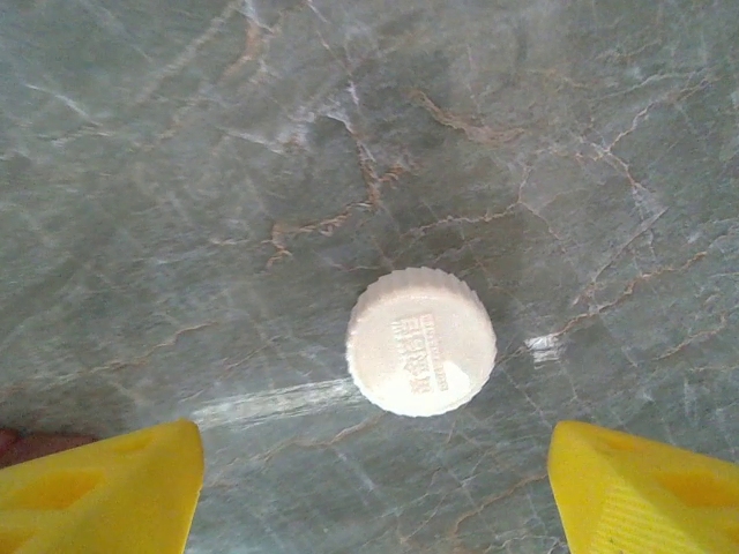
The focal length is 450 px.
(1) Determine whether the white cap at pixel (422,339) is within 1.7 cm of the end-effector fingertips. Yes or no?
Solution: No.
